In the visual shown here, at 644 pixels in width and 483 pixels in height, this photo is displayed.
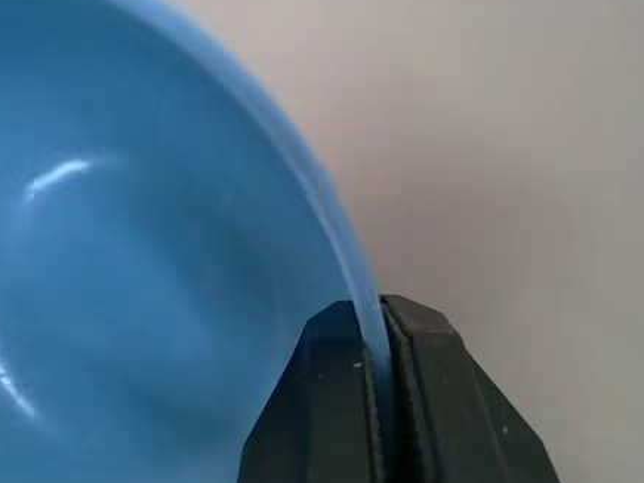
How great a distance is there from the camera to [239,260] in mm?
119

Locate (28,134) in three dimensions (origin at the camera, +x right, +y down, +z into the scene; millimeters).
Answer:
(-60, -22, 119)

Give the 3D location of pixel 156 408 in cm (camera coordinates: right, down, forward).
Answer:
(-3.7, 3.7, 12.8)

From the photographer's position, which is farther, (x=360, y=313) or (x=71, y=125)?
(x=71, y=125)

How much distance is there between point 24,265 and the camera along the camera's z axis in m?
0.129

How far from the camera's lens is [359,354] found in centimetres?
7.0

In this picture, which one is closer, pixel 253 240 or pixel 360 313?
pixel 360 313

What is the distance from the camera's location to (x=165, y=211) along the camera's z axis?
0.402 feet

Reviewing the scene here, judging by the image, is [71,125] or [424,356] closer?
[424,356]

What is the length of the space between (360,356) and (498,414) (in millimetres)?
17

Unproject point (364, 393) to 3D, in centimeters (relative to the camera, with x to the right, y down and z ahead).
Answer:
(0.5, 1.7, 6.6)

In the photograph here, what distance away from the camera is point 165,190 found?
121 mm

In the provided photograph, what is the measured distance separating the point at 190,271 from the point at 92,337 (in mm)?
29

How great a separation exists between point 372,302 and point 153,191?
62 millimetres

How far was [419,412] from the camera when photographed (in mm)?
65

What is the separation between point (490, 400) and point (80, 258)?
97 millimetres

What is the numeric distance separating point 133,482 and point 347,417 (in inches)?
3.31

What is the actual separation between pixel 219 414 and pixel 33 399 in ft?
0.147

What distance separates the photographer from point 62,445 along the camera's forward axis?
0.129 m

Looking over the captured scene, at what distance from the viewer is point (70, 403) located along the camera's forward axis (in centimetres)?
13.0

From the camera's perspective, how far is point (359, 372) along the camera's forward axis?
0.068 meters
